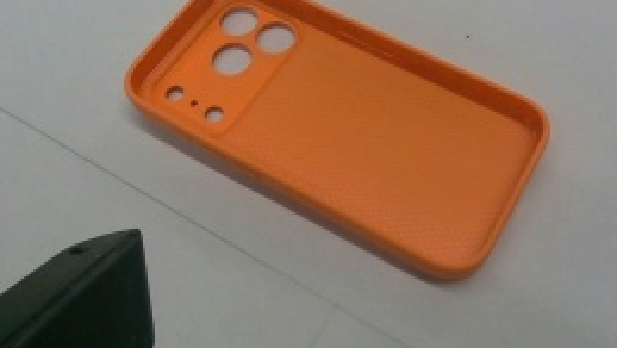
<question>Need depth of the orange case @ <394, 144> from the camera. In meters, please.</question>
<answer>0.196</answer>
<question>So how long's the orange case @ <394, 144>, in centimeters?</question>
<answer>15.6</answer>
